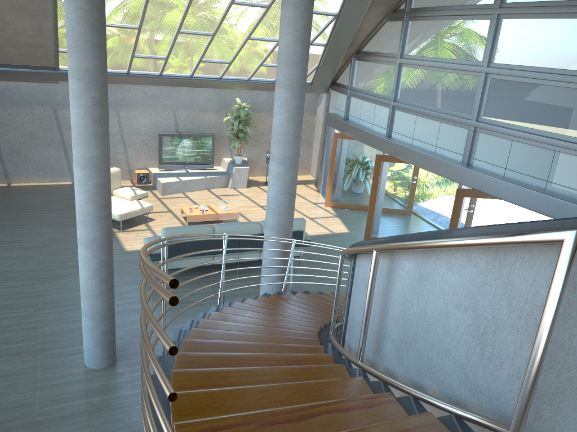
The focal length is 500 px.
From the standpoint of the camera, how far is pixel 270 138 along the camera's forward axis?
1536 cm

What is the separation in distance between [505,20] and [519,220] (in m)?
3.25

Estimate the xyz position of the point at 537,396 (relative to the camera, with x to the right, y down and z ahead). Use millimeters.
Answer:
(877, 637, 1761)

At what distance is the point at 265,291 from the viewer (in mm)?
6913

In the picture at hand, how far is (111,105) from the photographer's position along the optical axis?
13175 millimetres

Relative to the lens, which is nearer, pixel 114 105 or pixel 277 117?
pixel 277 117

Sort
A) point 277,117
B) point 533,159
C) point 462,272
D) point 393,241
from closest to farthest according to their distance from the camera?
point 462,272 → point 393,241 → point 277,117 → point 533,159

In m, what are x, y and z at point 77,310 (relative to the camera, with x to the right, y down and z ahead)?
(-3.11, 1.40, 7.37)

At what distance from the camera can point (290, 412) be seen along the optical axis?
6.85 ft

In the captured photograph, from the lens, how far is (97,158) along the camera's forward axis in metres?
5.34

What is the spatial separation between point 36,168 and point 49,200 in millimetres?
1622

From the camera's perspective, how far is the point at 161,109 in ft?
45.1

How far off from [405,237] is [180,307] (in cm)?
584

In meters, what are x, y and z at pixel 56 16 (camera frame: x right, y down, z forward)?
(-4.28, -3.68, 9.21)

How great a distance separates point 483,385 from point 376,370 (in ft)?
2.45

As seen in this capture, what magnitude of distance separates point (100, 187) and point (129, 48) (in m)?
6.44

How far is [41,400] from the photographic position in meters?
5.55

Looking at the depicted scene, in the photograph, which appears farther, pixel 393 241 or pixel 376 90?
pixel 376 90

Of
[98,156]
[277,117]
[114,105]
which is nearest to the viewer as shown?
[98,156]

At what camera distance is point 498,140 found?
807cm

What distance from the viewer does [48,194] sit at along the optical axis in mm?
12289

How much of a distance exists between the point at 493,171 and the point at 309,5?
14.2 ft

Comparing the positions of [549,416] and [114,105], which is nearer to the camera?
[549,416]
